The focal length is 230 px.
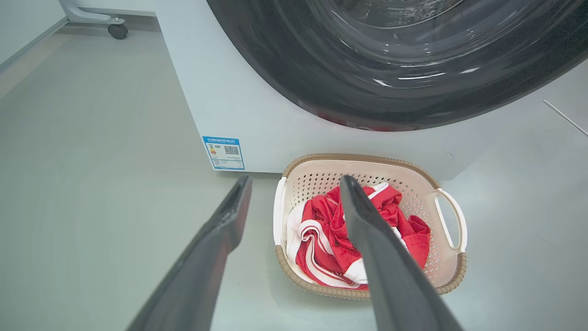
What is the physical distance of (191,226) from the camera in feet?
1.549

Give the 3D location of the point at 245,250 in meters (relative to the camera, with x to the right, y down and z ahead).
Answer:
(-0.099, 0.154, 0.459)

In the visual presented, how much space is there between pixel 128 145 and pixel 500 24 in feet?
2.520

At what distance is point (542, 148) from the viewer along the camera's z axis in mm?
789

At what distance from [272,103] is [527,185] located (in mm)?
843

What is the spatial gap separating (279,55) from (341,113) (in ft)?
0.396

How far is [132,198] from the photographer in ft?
1.619

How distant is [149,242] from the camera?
1.456ft

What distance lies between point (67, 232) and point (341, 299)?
0.567 m

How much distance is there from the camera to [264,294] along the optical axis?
41.9 centimetres

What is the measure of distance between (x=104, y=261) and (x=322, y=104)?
0.492m

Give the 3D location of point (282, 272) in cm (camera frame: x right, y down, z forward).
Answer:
(-2.3, 19.4, 44.6)

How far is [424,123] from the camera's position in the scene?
13.95 inches

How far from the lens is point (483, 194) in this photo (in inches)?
24.60

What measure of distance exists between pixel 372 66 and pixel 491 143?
1.169ft

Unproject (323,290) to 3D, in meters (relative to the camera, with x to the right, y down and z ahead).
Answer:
(0.042, 0.164, 0.317)

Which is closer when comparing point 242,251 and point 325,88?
point 325,88

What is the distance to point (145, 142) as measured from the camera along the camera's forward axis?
584mm

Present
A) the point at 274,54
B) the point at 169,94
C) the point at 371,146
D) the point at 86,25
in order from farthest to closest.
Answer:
the point at 86,25 → the point at 169,94 → the point at 371,146 → the point at 274,54

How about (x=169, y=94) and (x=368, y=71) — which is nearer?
(x=368, y=71)

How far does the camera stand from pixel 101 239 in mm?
435

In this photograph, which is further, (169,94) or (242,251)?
(169,94)

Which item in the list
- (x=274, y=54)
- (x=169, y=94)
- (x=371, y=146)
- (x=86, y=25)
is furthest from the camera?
(x=86, y=25)
